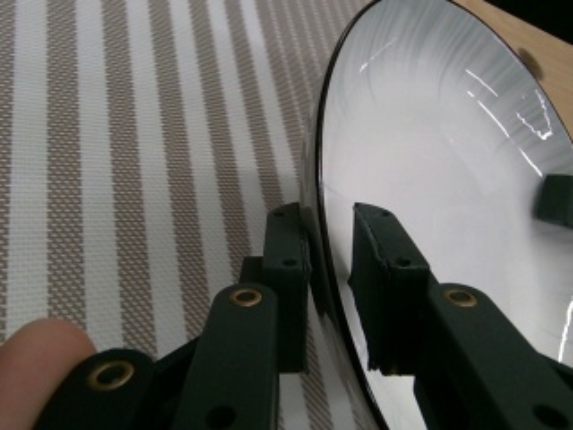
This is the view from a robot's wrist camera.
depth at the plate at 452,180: 0.174 meters.
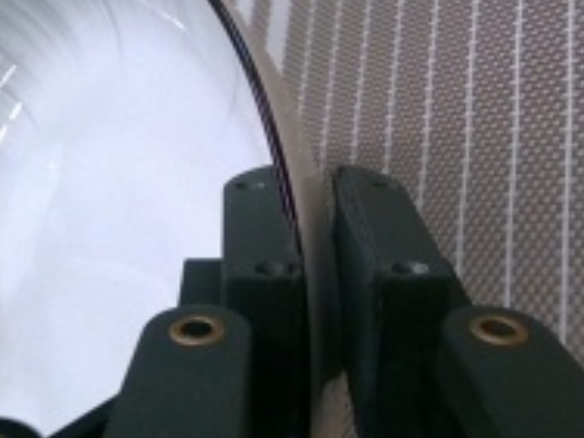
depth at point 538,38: 0.160 meters.
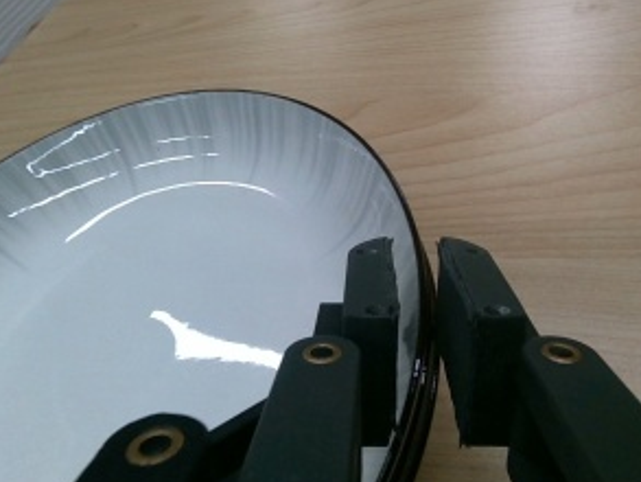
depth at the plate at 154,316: 0.174 meters.
